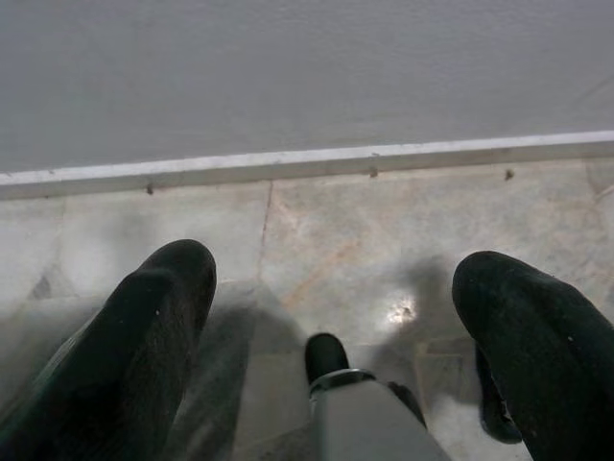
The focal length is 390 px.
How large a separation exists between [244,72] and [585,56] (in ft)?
1.094

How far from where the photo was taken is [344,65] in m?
0.369

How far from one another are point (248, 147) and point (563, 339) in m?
0.534

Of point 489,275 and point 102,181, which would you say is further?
point 102,181

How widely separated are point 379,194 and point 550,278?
608 mm

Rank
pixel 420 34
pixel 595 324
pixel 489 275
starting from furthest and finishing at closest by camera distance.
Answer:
pixel 420 34, pixel 489 275, pixel 595 324

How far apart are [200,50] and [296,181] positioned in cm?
36.1

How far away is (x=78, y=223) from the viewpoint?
0.669m

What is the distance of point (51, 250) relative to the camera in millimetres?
665

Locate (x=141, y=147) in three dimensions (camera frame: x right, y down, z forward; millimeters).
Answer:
(-230, -113, 531)

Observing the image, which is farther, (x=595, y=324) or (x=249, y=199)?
(x=249, y=199)

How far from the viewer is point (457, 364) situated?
646 mm

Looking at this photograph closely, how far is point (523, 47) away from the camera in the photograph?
0.360m

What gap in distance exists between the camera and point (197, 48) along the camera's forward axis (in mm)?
327

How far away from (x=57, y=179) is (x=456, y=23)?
58.6 cm

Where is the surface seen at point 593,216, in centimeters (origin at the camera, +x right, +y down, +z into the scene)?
(49.8, -2.5, 68.5)

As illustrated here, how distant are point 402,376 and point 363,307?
0.127 meters

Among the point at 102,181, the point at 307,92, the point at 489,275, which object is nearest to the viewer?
the point at 489,275

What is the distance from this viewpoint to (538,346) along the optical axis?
0.232 ft

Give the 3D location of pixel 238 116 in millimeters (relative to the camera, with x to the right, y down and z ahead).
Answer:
(-85, -134, 460)

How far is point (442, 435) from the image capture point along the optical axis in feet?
2.066

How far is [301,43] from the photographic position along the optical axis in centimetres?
33.2

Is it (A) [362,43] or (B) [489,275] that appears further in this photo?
(A) [362,43]
